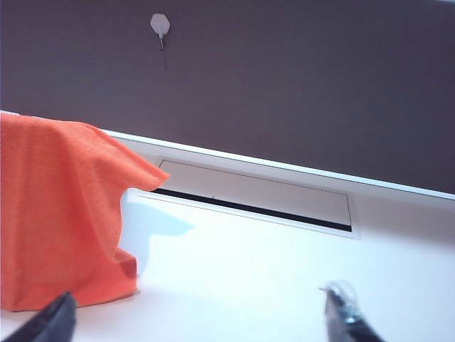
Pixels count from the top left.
- Along the approach direction, how far is the cloth at column 67, row 172 past the fingertips? Measure in centimeters. Roughly is fine. Digits only.
= 23
- left/right distance from the fingertips to the cloth at column 67, row 172
Measure in centimeters. Roughly is fine. Digits only. Positive means left.
= +17
